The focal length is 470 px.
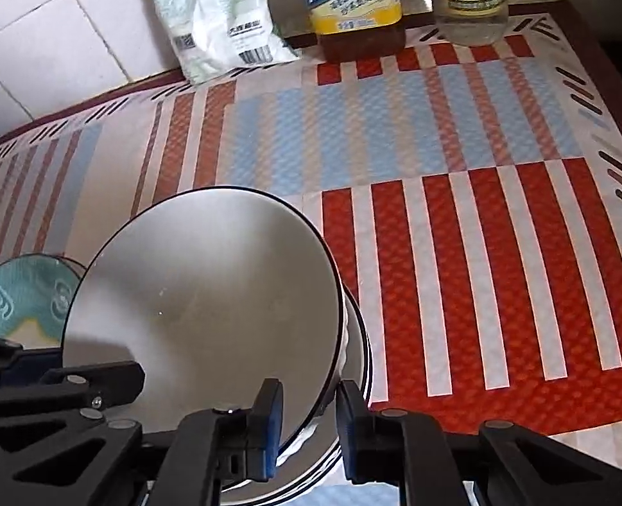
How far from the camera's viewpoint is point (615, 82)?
30.5cm

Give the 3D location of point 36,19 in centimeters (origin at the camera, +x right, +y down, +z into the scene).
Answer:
(-27.5, -24.2, 38.6)

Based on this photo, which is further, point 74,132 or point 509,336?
point 74,132

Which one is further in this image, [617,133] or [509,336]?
[617,133]

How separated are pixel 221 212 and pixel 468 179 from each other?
187mm

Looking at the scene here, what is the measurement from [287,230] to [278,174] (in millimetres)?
185

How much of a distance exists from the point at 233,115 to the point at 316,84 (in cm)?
7.4

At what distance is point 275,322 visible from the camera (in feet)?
0.534

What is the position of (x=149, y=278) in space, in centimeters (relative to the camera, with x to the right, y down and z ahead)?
(-6.3, 0.9, 17.9)

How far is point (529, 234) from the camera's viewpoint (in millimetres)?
267

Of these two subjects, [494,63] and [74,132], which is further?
[74,132]

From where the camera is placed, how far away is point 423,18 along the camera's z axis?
0.398m

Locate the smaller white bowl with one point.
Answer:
(356,346)

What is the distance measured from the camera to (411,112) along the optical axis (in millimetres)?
338

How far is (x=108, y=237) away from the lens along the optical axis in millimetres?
357

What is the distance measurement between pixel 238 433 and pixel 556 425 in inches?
7.38

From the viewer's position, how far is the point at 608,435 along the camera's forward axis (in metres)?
0.199

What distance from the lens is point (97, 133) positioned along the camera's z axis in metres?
0.436
